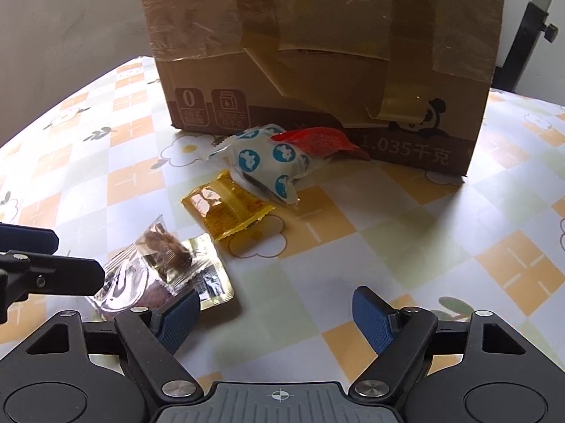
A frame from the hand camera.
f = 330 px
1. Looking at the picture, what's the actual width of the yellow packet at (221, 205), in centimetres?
~3.7 cm
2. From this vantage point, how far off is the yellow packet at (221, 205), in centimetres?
~22.0 cm
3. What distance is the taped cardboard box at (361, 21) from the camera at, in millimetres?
~184 mm
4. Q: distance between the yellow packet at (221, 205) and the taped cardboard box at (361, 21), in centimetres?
~15.6 cm
